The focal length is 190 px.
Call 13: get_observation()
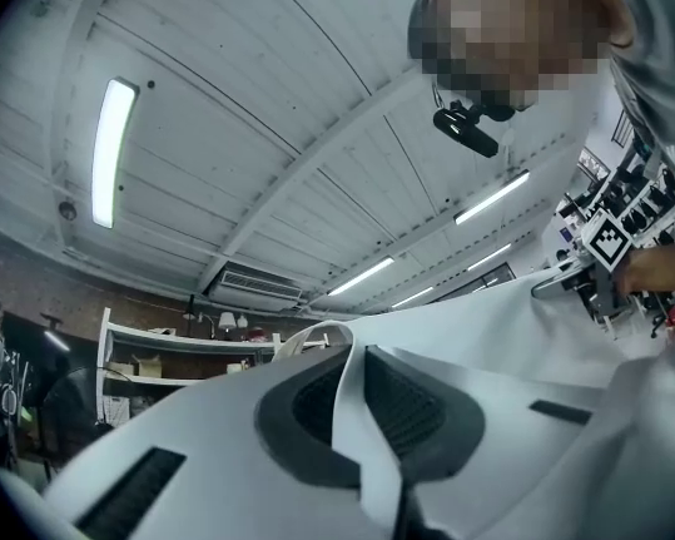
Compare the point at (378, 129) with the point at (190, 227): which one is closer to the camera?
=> the point at (378, 129)
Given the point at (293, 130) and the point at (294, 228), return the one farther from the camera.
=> The point at (294, 228) is farther.
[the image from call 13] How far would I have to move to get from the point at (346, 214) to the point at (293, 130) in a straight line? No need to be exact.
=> They're about 1.1 m apart.
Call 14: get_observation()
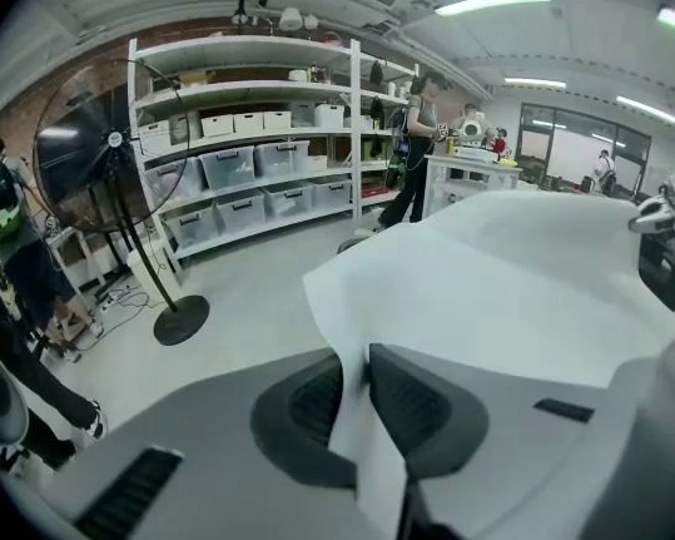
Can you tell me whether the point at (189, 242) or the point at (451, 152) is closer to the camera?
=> The point at (451, 152) is in front.
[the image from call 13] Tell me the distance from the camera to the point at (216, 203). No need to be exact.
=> Roughly 1.6 m from the viewpoint.
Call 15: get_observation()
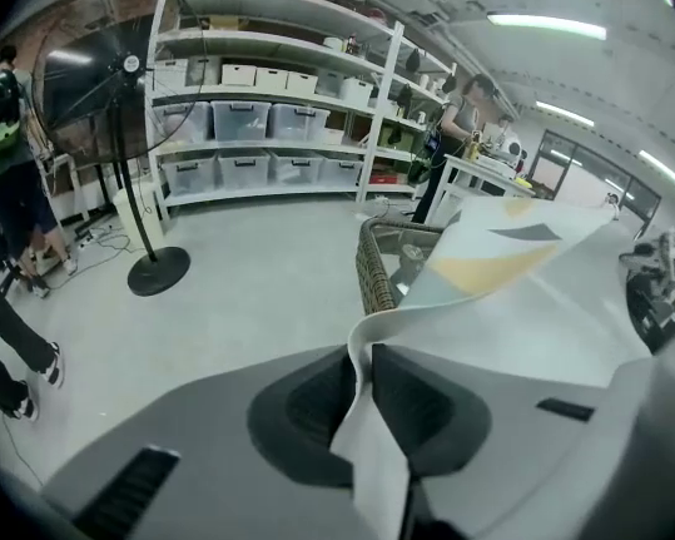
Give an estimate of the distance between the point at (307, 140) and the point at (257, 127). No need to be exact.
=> Approximately 0.5 m.
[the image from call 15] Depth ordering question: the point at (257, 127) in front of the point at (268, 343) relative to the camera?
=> no
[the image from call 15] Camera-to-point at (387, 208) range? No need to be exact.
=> I'd estimate 2.1 m.
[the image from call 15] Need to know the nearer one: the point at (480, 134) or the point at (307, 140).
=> The point at (480, 134), it seems.
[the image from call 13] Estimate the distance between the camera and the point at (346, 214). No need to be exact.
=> Roughly 2.2 m from the viewpoint.
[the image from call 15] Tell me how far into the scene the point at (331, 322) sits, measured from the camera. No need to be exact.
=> About 0.9 m.
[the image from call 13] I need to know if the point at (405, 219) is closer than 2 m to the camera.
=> no
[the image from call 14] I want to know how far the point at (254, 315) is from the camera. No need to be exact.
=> 1.1 m.
